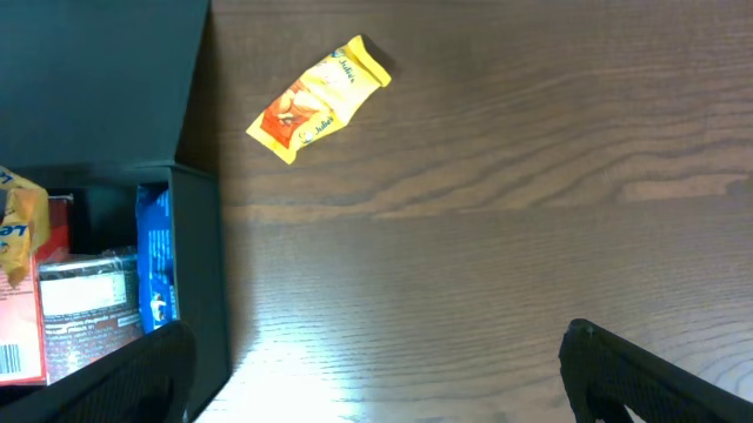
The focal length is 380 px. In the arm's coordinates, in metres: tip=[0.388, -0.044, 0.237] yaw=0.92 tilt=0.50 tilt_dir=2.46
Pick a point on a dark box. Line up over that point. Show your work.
Dark box: at (98, 56)
Spot straight below the gripper: (369, 267)
Error right in the image ≈ -0.226 m
Error up in the image ≈ 0.175 m
Image right, in the arm's axes = (cos(yaw), sin(yaw)) = (cos(0.92), sin(0.92)) = (0.606, 0.796)
Image up, in the arm's axes = (-sin(yaw), cos(yaw)) = (-0.796, 0.606)
Move = error right × image right + error up × image up = -0.226 × (0.606, 0.796) + 0.175 × (-0.796, 0.606) = (-0.276, -0.074) m
Target = tip + move = (0.388, -0.044) + (-0.276, -0.074) = (0.112, -0.118) m
Length of the move = √((-0.276)² + (-0.074)²) = 0.286 m
Lined up to begin with (within 0.02 m)? 0.286 ≥ 0.02, so no
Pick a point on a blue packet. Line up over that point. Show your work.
Blue packet: at (158, 304)
Spot straight below the gripper: (369, 267)
Error right in the image ≈ -0.163 m
Error up in the image ≈ -0.026 m
Image right, in the arm's axes = (cos(yaw), sin(yaw)) = (cos(0.92), sin(0.92)) = (0.606, 0.796)
Image up, in the arm's axes = (-sin(yaw), cos(yaw)) = (-0.796, 0.606)
Move = error right × image right + error up × image up = -0.163 × (0.606, 0.796) + (-0.026) × (-0.796, 0.606) = (-0.078, -0.146) m
Target = tip + move = (0.388, -0.044) + (-0.078, -0.146) = (0.310, -0.190) m
Length of the move = √((-0.078)² + (-0.146)²) = 0.166 m
Lined up to begin with (within 0.02 m)? 0.166 ≥ 0.02, so no
